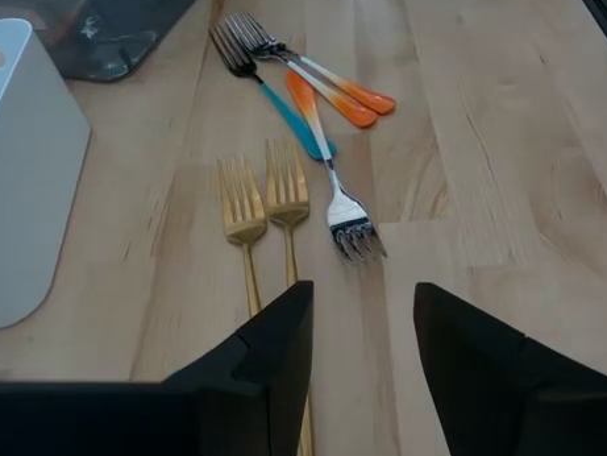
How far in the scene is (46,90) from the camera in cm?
29.3

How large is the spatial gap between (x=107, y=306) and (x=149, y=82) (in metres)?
0.21

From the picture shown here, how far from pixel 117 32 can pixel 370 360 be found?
13.34 inches

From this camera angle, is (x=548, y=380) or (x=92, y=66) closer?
(x=548, y=380)

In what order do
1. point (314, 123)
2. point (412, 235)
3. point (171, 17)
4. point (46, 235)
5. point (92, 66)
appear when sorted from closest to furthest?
point (412, 235)
point (46, 235)
point (314, 123)
point (92, 66)
point (171, 17)

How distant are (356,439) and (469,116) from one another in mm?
227

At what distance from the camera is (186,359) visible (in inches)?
9.10

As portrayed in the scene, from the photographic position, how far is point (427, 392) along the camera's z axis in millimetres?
202

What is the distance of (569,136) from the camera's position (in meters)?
0.28

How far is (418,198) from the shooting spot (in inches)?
10.48

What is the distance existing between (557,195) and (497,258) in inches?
2.44

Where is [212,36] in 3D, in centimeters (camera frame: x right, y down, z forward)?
(-8.3, -17.7, 40.1)

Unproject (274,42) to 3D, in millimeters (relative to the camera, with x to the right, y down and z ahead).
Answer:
(-24, -161, 374)

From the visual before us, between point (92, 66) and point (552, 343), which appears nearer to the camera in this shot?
point (552, 343)

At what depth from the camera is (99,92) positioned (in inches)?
14.84

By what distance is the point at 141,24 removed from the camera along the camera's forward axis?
0.39m

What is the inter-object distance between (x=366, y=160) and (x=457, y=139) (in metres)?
0.07

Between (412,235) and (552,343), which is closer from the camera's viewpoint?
(552,343)

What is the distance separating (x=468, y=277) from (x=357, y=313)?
65mm

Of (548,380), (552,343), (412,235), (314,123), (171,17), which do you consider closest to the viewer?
(548,380)

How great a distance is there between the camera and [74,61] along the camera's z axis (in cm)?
36.7

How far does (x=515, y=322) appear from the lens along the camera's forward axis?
213mm

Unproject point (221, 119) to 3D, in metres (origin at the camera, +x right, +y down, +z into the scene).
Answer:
(-0.062, -0.084, 0.335)
